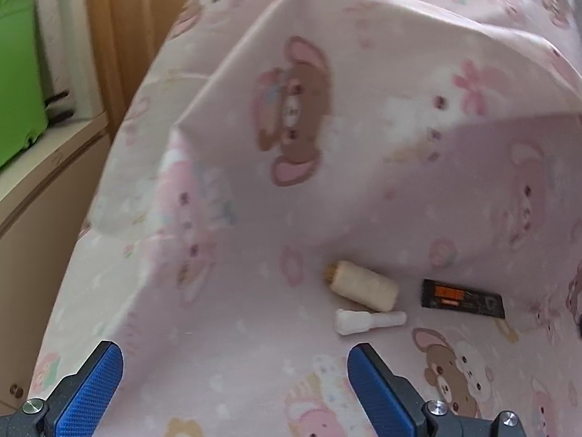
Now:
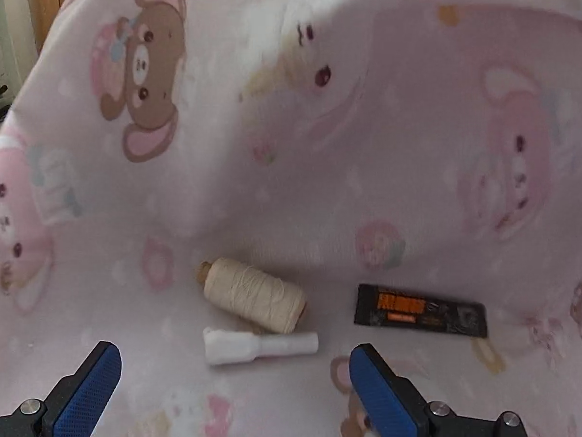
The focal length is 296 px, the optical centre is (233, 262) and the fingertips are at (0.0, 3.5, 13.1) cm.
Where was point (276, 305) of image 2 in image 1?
[383, 293]
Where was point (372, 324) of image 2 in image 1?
[432, 307]
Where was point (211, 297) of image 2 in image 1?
[336, 288]
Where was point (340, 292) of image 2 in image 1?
[412, 284]
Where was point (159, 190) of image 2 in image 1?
[296, 209]
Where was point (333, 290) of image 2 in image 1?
[408, 283]
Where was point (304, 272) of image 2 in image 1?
[392, 270]
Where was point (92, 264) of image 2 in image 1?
[243, 264]
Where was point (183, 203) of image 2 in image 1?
[315, 220]
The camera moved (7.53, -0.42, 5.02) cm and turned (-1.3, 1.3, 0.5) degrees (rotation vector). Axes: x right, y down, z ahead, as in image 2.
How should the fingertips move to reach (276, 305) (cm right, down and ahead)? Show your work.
In image 1: (383, 293)
Lens distortion: too large to triangulate
Depth ≈ 12.9 cm
Right of the camera = (x − centre x) × depth / focal length = (276 − 233) × 12.9 / 296 = 1.9 cm
Down from the camera = (y − centre y) × depth / focal length = (305 − 262) × 12.9 / 296 = 1.9 cm
From the fingertips = (right, down, depth) − fingertips = (1.9, 1.9, 12.9) − (0.0, 3.5, 13.1) = (1.9, -1.6, -0.2) cm
If I closed now, would that point be between the fingertips? maybe
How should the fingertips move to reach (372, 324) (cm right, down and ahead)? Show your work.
In image 1: (432, 307)
Lens distortion: too large to triangulate
Depth ≈ 14.1 cm
Right of the camera ≈ 7.3 cm
Down from the camera ≈ 3.3 cm
From the fingertips = (right, down, depth) − fingertips = (7.3, 3.3, 14.1) − (0.0, 3.5, 13.1) = (7.3, -0.2, 1.0) cm
If I closed now, would that point be between the fingertips? no
